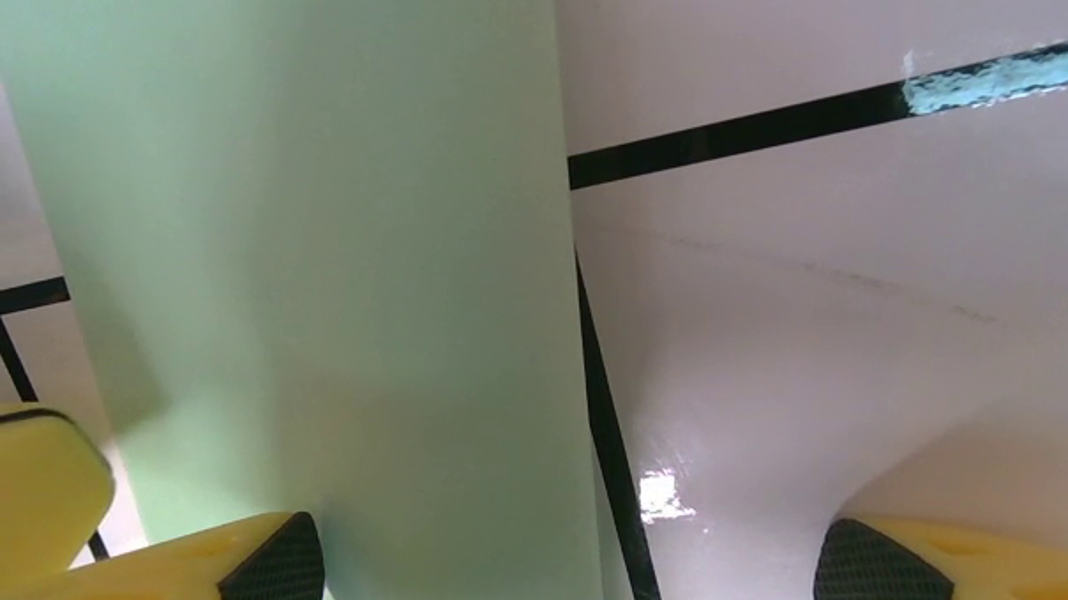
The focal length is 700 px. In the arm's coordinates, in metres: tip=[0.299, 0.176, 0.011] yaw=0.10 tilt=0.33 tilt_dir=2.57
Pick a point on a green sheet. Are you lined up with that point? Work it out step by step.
Green sheet: pixel (279, 64)
Where the gripper would land: (588, 523)
Error right in the image ≈ -0.039 m
Error up in the image ≈ 0.063 m
Image right, in the arm's axes = (cos(yaw), sin(yaw)) = (cos(0.10), sin(0.10)) = (0.995, 0.100)
Image up, in the arm's axes = (-sin(yaw), cos(yaw)) = (-0.100, 0.995)
Move = error right × image right + error up × image up = -0.039 × (0.995, 0.100) + 0.063 × (-0.100, 0.995) = (-0.045, 0.059) m
Target = tip + move = (0.299, 0.176) + (-0.045, 0.059) = (0.254, 0.235) m
Length of the move = √((-0.045)² + 0.059²) = 0.074 m
Lined up (within 0.02 m)? 0.074 ≥ 0.02, so no
